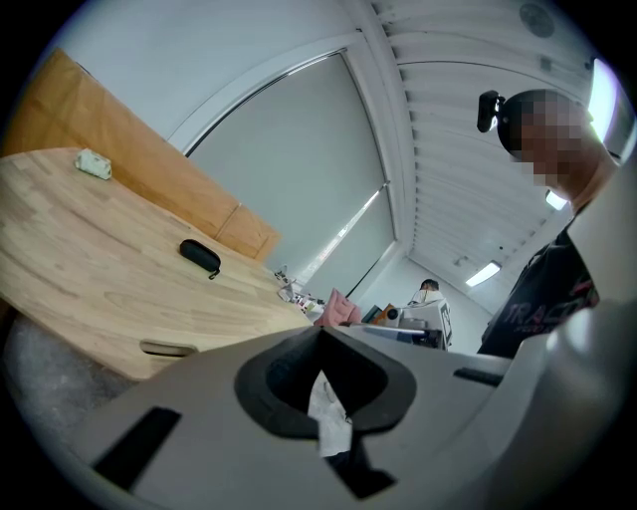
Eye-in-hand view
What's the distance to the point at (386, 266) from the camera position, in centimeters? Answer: Depth: 340.4 centimeters.
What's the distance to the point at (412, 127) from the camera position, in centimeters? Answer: Depth: 133.5 centimeters.
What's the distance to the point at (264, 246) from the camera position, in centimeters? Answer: Depth: 108.1 centimeters.
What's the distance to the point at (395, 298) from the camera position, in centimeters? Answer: Depth: 343.9 centimeters.
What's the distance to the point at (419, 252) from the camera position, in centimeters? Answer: Depth: 371.3 centimeters.
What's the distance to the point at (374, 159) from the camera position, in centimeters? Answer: Depth: 167.5 centimeters.
